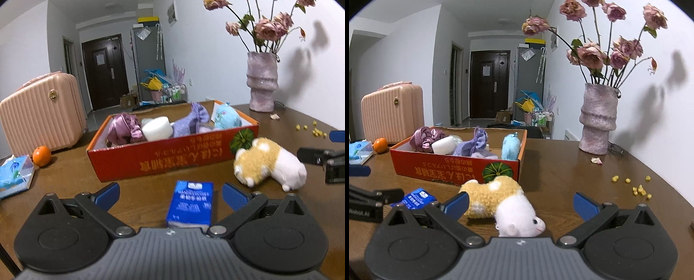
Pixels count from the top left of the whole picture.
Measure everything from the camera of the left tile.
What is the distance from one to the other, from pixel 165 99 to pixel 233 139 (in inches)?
81.93

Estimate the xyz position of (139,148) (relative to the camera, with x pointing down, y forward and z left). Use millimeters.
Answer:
(7, 264, 53)

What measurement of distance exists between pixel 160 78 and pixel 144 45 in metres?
0.932

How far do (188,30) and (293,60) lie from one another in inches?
54.36

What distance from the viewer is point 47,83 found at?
0.331m

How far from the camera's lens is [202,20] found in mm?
1149

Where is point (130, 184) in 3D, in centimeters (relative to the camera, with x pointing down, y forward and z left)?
(7.3, 27.8, 7.4)

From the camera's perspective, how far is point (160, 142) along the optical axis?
0.869ft

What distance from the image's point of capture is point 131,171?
28.4cm

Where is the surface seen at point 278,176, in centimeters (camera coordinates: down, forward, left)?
(5.2, 21.3, -17.2)

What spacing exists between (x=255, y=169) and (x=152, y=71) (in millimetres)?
2651

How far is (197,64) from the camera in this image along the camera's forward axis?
1.559m

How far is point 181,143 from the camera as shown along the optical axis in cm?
27.3

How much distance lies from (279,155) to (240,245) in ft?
0.756

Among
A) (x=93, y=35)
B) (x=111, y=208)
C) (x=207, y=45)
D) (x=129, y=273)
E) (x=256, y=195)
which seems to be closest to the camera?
(x=129, y=273)

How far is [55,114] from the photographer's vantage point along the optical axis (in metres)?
0.375

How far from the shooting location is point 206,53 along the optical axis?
1300 millimetres

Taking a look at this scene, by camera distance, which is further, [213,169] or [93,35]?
[93,35]

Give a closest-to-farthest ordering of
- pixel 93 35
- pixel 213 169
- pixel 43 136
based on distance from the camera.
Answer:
1. pixel 213 169
2. pixel 43 136
3. pixel 93 35

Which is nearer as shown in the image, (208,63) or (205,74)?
(208,63)

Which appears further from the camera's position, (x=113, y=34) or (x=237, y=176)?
(x=113, y=34)

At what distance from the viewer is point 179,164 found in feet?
0.962

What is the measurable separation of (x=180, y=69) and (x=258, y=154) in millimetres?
2130
